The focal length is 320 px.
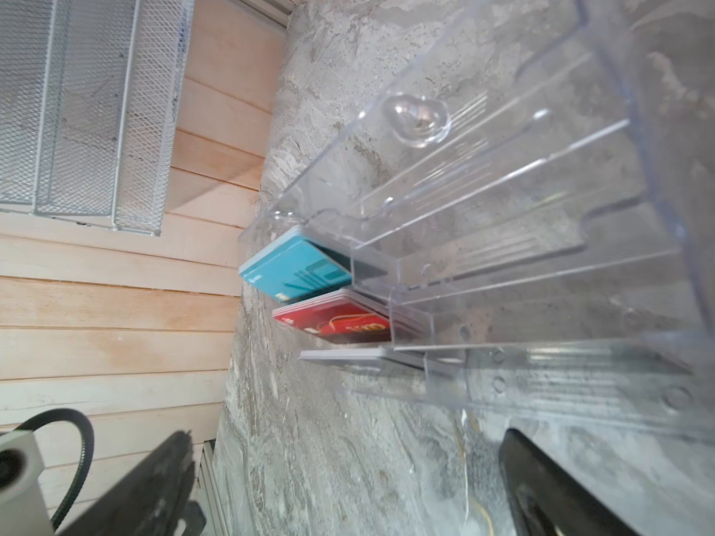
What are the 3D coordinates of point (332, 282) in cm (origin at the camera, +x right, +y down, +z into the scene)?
(-1.4, 0.7, 16.5)

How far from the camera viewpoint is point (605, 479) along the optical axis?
4.86 inches

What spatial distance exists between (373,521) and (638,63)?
272 millimetres

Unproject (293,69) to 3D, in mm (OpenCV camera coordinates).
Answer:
(-89, -257, 433)

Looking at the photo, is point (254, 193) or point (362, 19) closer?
point (362, 19)

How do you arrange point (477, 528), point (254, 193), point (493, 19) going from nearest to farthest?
point (477, 528) < point (493, 19) < point (254, 193)

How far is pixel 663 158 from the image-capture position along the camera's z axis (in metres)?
0.121

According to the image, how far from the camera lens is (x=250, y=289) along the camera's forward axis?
0.478 meters

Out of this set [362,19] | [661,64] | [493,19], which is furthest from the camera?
[362,19]

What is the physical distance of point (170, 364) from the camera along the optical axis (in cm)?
54.1

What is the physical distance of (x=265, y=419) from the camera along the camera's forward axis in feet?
1.252

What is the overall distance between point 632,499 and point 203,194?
0.564 meters

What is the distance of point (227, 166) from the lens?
0.524 meters

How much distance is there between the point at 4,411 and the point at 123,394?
0.141 meters

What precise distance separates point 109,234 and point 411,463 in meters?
0.503

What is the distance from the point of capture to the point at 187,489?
0.087 meters

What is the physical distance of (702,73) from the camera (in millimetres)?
116

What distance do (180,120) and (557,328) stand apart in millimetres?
544

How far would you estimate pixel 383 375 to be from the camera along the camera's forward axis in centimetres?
22.4

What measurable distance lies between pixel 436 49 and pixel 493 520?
26.0cm

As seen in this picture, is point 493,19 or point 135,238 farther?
point 135,238

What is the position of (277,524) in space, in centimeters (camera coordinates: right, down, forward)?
(-8.3, 24.9, 32.5)

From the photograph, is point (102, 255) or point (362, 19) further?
point (102, 255)
